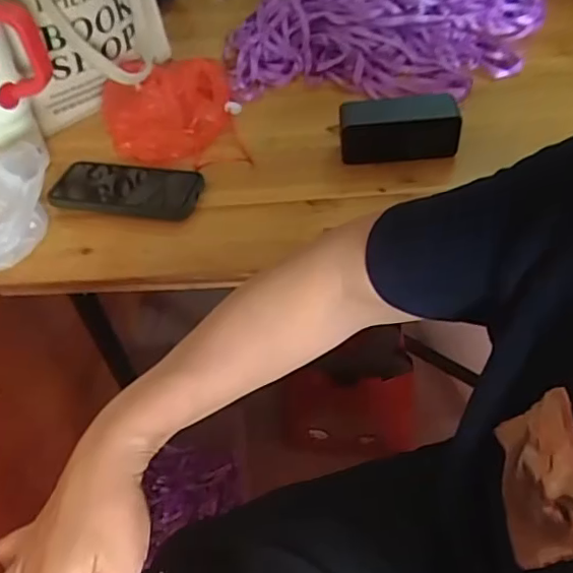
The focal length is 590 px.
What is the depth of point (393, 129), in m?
0.640
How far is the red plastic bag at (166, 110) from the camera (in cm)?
74.0
